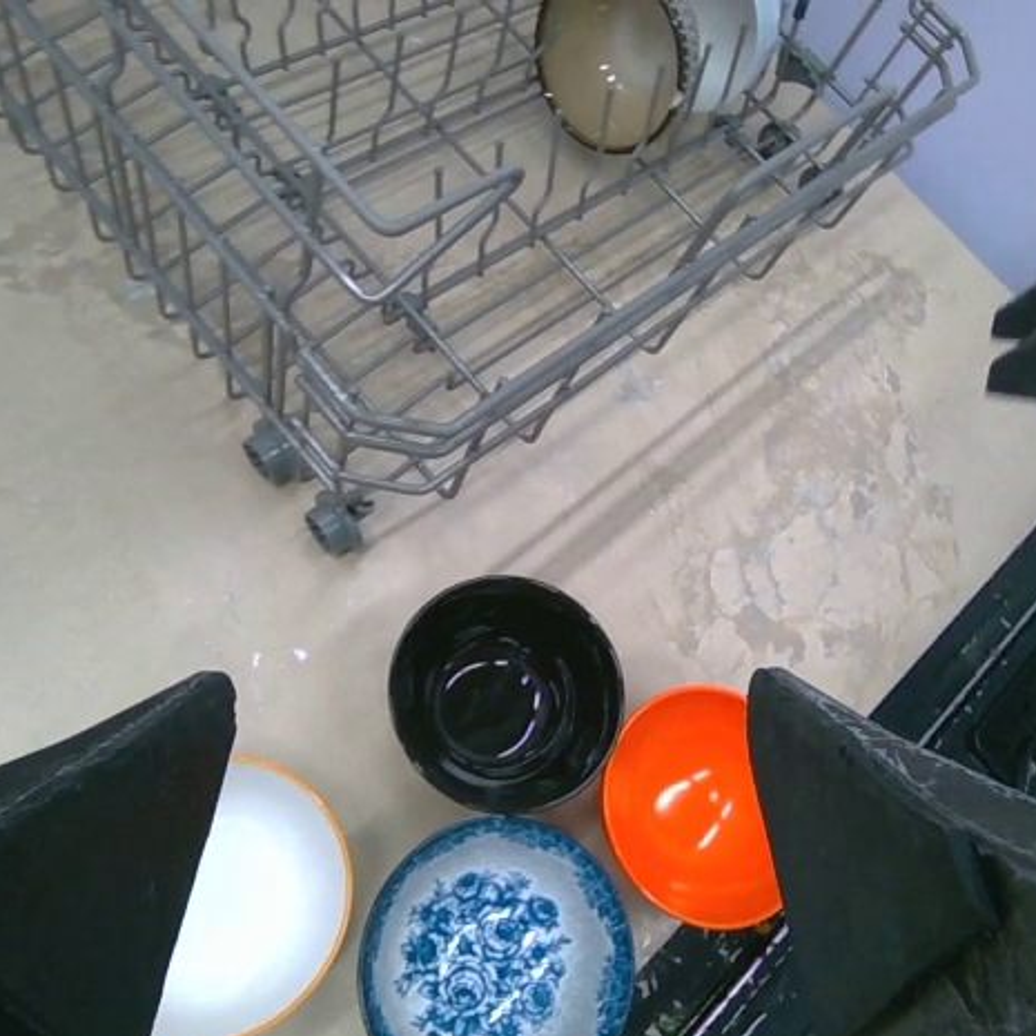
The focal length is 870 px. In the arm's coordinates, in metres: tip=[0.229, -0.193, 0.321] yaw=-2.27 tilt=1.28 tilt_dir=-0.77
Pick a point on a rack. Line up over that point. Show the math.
Rack: pixel (344, 188)
Where the gripper would land: (355, 856)
Error right in the picture ~ -0.037 m
Error up in the picture ~ 0.176 m
Picture right, in the arm's axes = (cos(yaw), sin(yaw)) = (cos(-2.27), sin(-2.27)) = (-0.644, -0.765)
Picture up, in the arm's axes = (-sin(yaw), cos(yaw)) = (0.765, -0.644)
Move = error right * picture right + error up * picture up = -0.037 * (-0.644, -0.765) + 0.176 * (0.765, -0.644) = (0.158, -0.085) m
Target = tip + move = (0.229, -0.193) + (0.158, -0.085) = (0.387, -0.278) m
Length of the move = sqrt(0.158**2 + (-0.085)**2) = 0.179 m
Lined up before moving (within 0.02 m)? 0.179 >= 0.02, so no
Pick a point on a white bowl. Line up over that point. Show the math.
White bowl: pixel (270, 901)
Where the gripper would land: (355, 856)
Error right in the picture ~ -0.037 m
Error up in the picture ~ -0.022 m
Picture right, in the arm's axes = (cos(yaw), sin(yaw)) = (cos(-2.27), sin(-2.27)) = (-0.644, -0.765)
Picture up, in the arm's axes = (-sin(yaw), cos(yaw)) = (0.765, -0.644)
Move = error right * picture right + error up * picture up = -0.037 * (-0.644, -0.765) + (-0.022) * (0.765, -0.644) = (0.007, 0.042) m
Target = tip + move = (0.229, -0.193) + (0.007, 0.042) = (0.236, -0.151) m
Length of the move = sqrt(0.007**2 + 0.042**2) = 0.043 m
Lined up before moving (within 0.02 m)? 0.043 >= 0.02, so no
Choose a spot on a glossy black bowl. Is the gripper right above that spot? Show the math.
Glossy black bowl: pixel (504, 680)
Where the gripper would land: (355, 856)
Error right in the picture ~ 0.067 m
Error up in the picture ~ 0.086 m
Picture right, in the arm's axes = (cos(yaw), sin(yaw)) = (cos(-2.27), sin(-2.27)) = (-0.644, -0.765)
Picture up, in the arm's axes = (-sin(yaw), cos(yaw)) = (0.765, -0.644)
Move = error right * picture right + error up * picture up = 0.067 * (-0.644, -0.765) + 0.086 * (0.765, -0.644) = (0.023, -0.107) m
Target = tip + move = (0.229, -0.193) + (0.023, -0.107) = (0.252, -0.300) m
Length of the move = sqrt(0.023**2 + (-0.107)**2) = 0.109 m
Lined up (within 0.02 m)? 0.109 >= 0.02, so no
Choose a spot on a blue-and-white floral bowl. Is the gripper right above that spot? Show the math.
Blue-and-white floral bowl: pixel (497, 947)
Where the gripper would land: (355, 856)
Error right in the picture ~ 0.068 m
Error up in the picture ~ -0.041 m
Picture right, in the arm's axes = (cos(yaw), sin(yaw)) = (cos(-2.27), sin(-2.27)) = (-0.644, -0.765)
Picture up, in the arm's axes = (-sin(yaw), cos(yaw)) = (0.765, -0.644)
Move = error right * picture right + error up * picture up = 0.068 * (-0.644, -0.765) + (-0.041) * (0.765, -0.644) = (-0.075, -0.026) m
Target = tip + move = (0.229, -0.193) + (-0.075, -0.026) = (0.154, -0.219) m
Length of the move = sqrt((-0.075)**2 + (-0.026)**2) = 0.079 m
Lined up (within 0.02 m)? 0.079 >= 0.02, so no
